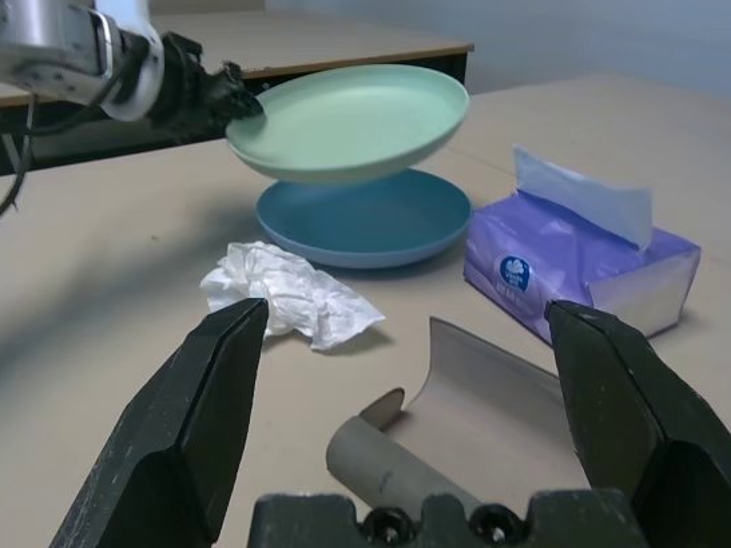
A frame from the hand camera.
pixel (222, 328) depth: 0.103 metres
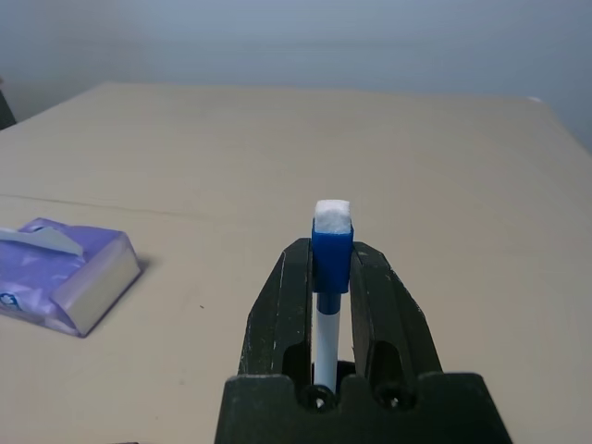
the white-blue marker pen at (332, 232) depth: 0.114 metres
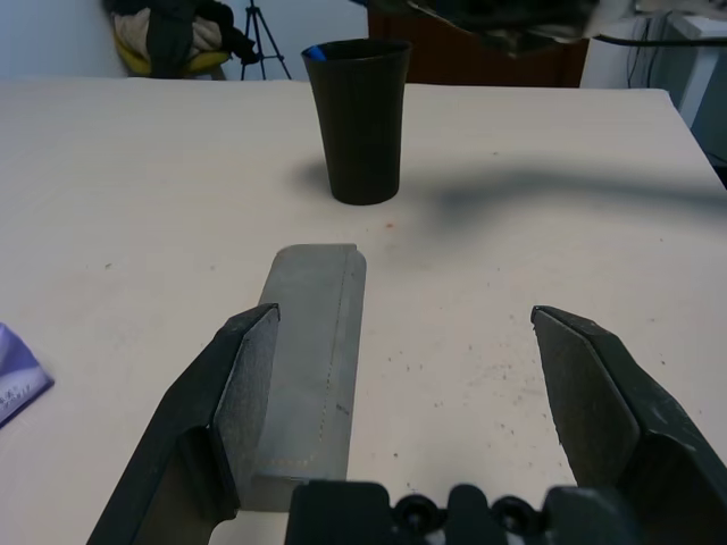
pixel (545, 43) depth: 0.248 metres
